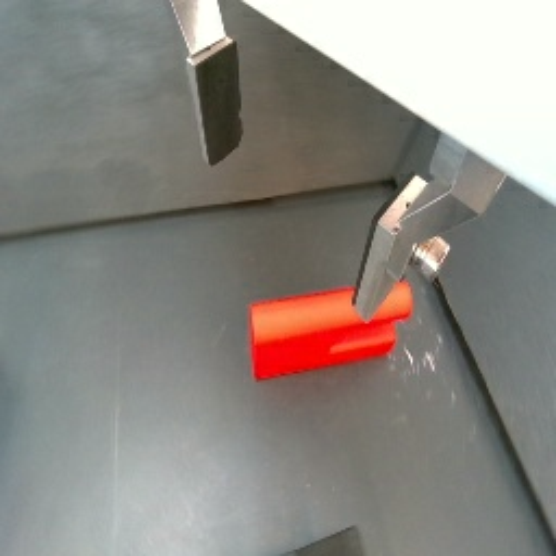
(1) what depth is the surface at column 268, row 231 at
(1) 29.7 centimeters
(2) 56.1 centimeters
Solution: 1
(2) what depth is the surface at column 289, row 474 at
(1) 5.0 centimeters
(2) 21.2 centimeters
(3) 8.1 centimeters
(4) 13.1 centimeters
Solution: 2
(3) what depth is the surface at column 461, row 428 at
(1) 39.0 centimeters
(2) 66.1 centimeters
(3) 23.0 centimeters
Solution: 3
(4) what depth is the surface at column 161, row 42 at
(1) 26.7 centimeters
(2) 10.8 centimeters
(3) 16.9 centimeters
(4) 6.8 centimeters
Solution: 1
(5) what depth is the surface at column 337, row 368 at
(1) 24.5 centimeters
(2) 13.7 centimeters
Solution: 1
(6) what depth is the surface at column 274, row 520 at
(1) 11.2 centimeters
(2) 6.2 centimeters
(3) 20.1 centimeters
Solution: 3
